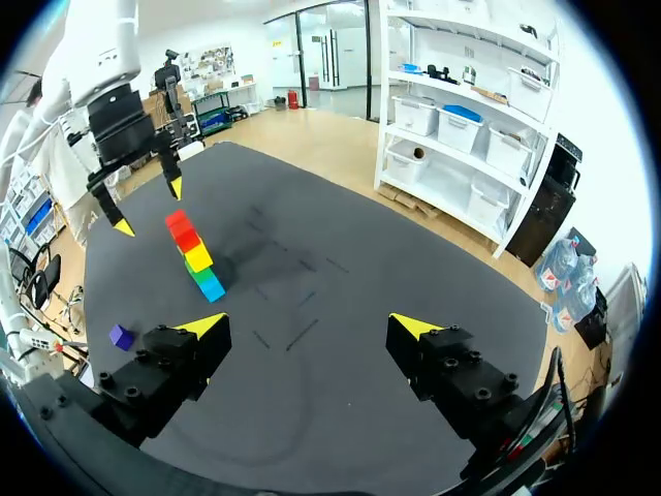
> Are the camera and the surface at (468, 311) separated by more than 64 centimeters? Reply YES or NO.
NO
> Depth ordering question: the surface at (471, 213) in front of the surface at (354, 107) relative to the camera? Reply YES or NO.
YES
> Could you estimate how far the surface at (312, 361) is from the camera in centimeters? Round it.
24 centimeters
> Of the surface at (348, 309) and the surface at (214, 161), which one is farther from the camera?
the surface at (214, 161)
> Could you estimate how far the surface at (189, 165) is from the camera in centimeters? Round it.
67 centimeters
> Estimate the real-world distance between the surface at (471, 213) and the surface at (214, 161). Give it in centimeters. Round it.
151 centimeters
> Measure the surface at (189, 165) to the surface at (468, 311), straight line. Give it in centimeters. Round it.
89 centimeters
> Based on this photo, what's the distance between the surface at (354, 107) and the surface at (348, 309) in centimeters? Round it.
375 centimeters
